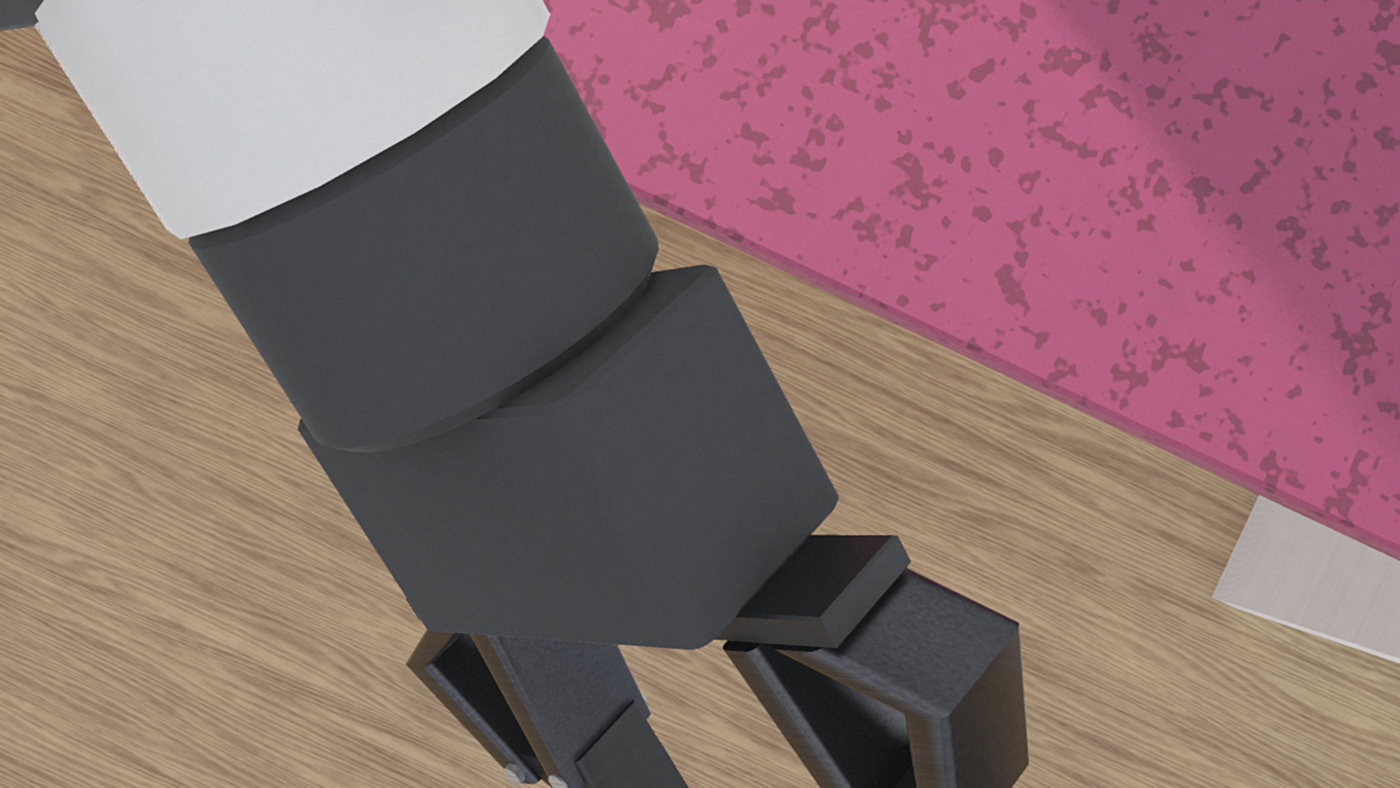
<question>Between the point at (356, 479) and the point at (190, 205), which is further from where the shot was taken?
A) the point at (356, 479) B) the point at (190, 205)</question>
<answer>A)</answer>
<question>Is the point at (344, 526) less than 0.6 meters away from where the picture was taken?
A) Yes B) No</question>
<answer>B)</answer>
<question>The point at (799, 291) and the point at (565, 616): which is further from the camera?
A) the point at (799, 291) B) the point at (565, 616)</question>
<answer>A)</answer>
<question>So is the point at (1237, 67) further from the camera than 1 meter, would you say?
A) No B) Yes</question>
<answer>A)</answer>
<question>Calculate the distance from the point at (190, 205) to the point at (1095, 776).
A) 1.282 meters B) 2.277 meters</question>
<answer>A)</answer>
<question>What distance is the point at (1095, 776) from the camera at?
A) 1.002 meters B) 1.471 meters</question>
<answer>B)</answer>
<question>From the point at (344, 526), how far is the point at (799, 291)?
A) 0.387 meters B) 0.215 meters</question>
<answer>A)</answer>
